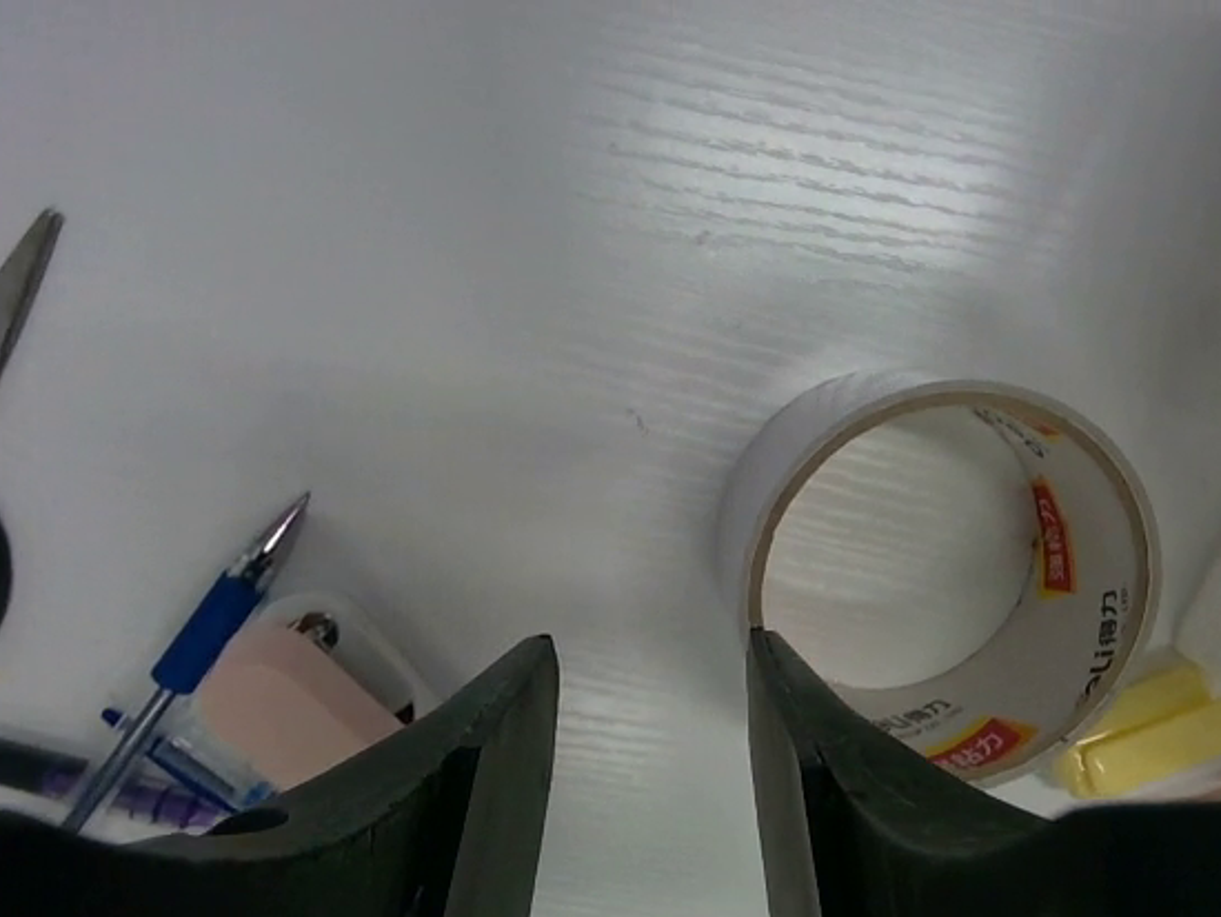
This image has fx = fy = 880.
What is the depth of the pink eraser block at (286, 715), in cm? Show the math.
True size: about 2.5 cm
Edges: (247, 759), (335, 664)
Apparent size = sqrt((335 - 247)^2 + (759 - 664)^2) = 129 px
Distance = focal length * true size / apparent size = 880 * 2.5 / 129 = 17.1 cm
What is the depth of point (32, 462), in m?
0.194
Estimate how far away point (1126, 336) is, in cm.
20.7
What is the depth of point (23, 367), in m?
0.190
